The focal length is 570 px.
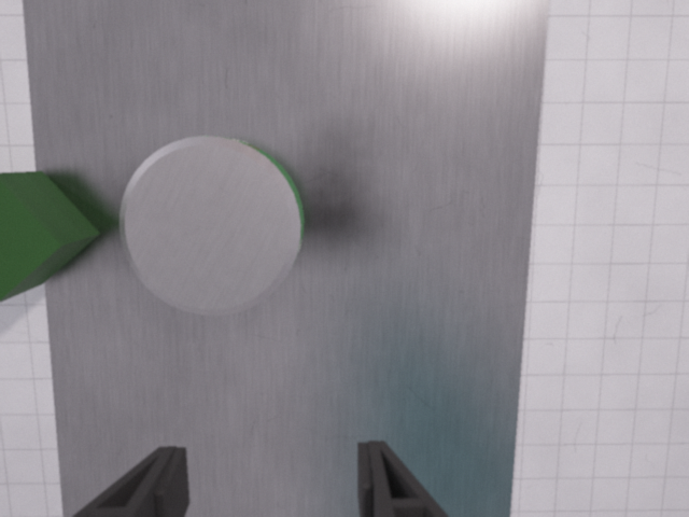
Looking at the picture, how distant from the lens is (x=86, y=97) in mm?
285

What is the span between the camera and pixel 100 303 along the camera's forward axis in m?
0.30

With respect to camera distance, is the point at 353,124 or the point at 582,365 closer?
the point at 353,124

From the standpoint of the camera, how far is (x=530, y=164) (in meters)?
0.29

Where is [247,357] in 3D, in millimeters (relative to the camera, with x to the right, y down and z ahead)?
(-53, 54, 310)

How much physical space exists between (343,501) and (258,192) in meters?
0.19

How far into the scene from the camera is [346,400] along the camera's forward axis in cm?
31.5

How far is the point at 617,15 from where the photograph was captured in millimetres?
282

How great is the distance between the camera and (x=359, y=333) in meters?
0.31

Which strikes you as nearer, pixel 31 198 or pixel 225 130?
pixel 31 198

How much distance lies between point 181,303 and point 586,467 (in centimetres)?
24.5

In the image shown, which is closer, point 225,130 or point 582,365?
point 225,130

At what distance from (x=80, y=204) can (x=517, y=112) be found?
0.756 ft

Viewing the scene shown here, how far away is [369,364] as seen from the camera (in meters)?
0.31

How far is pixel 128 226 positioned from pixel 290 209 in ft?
0.25

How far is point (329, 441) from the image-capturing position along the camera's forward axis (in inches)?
12.56

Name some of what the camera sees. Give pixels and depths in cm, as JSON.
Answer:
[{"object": "can", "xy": [211, 224], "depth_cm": 26.2}, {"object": "cube", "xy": [37, 231], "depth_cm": 25.4}]

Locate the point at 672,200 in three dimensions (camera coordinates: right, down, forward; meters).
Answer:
(0.173, -0.030, 0.299)
